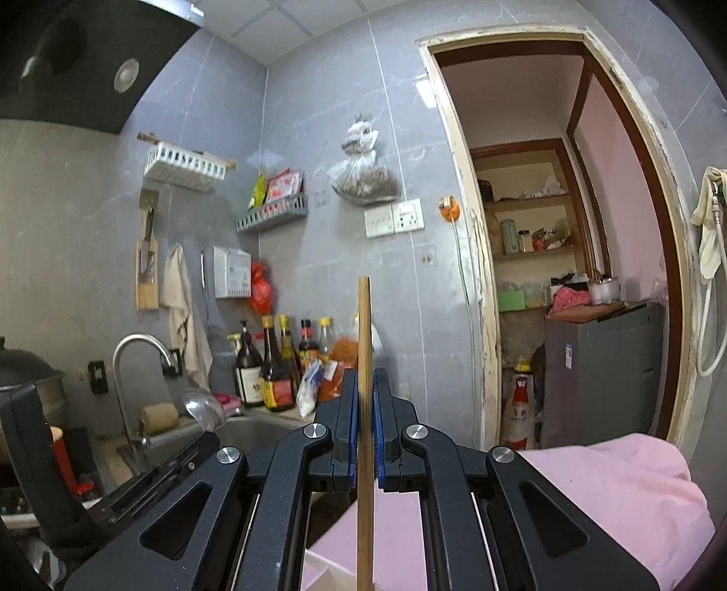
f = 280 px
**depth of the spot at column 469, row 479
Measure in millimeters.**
Somewhere near 65 millimeters.

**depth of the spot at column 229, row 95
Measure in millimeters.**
Somewhere near 847 millimeters.

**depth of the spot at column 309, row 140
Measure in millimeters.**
Somewhere near 900 millimeters.

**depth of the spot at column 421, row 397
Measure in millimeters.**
Somewhere near 745 millimeters.

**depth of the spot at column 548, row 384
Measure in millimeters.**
Somewhere near 1189 millimeters.

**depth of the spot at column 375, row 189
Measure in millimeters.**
Somewhere near 721 millimeters.

